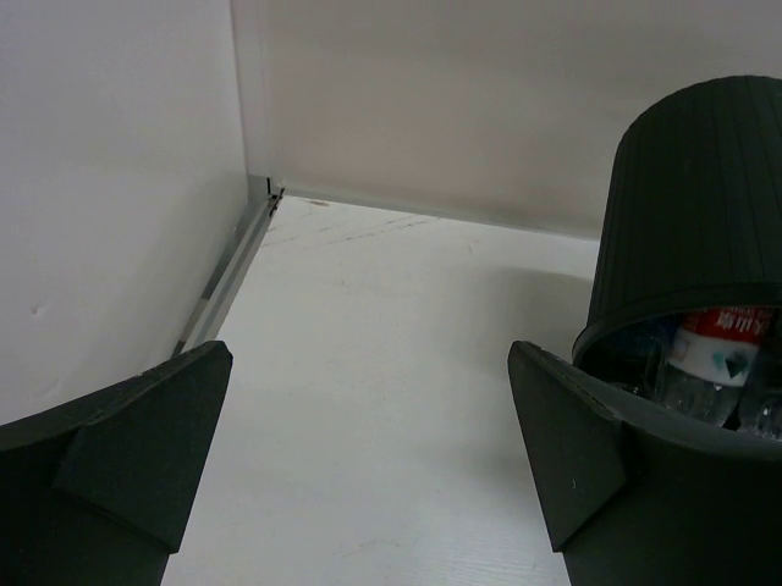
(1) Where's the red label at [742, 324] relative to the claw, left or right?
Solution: Right.
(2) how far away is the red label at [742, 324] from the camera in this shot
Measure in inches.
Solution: About 13.9 inches.
